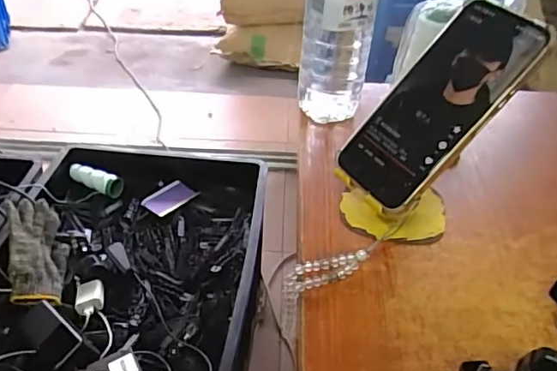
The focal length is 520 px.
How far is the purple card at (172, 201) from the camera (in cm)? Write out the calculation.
Edges: (140, 205), (198, 192)
True size ≈ 11.2 cm
Size in the image = √((198 − 140)² + (205 − 192)²) = 59 px
Depth = focal length × true size / size in the image = 520 × 11.2 / 59 = 98.7 cm
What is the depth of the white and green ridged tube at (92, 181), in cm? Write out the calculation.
Edges: (69, 167), (123, 190)
True size ≈ 11.3 cm
Size in the image = √((123 − 69)² + (190 − 167)²) = 59 px
Depth = focal length × true size / size in the image = 520 × 11.3 / 59 = 99.6 cm
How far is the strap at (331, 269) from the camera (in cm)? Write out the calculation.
Edges: (284, 284), (369, 254)
True size ≈ 7.0 cm
Size in the image = √((369 − 284)² + (284 − 254)²) = 90 px
Depth = focal length × true size / size in the image = 520 × 7.0 / 90 = 40.4 cm
